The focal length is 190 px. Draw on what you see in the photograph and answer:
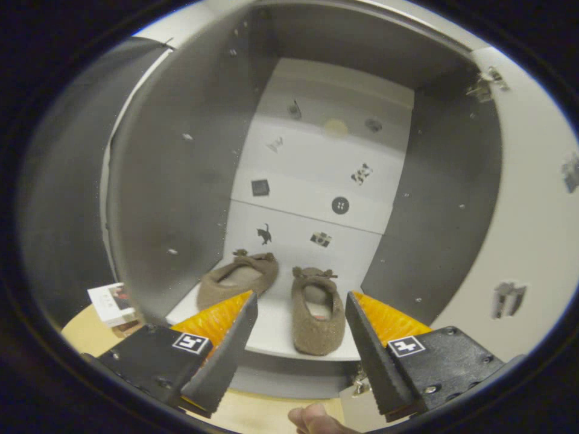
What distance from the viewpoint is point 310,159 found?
0.373 m

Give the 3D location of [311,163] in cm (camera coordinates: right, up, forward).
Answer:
(4.3, 12.4, 37.5)

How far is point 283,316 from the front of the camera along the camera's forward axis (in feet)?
0.875

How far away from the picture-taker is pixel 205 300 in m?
0.209

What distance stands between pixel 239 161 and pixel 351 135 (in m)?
0.241

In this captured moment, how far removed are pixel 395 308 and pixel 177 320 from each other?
0.337 metres

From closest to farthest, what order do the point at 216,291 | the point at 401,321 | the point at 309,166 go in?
the point at 401,321, the point at 216,291, the point at 309,166

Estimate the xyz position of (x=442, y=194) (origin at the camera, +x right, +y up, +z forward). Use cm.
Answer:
(22.4, 4.0, 21.9)

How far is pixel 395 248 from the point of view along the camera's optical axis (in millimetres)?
328

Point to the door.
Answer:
[537, 223]

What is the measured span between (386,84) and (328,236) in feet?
1.496

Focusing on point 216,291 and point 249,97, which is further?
point 249,97

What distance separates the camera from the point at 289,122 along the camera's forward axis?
35.8cm

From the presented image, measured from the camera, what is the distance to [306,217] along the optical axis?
1.304 feet

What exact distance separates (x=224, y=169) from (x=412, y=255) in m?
0.362

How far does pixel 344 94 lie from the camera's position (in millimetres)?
335

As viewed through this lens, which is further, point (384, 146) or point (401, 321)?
point (384, 146)

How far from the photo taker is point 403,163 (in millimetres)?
359
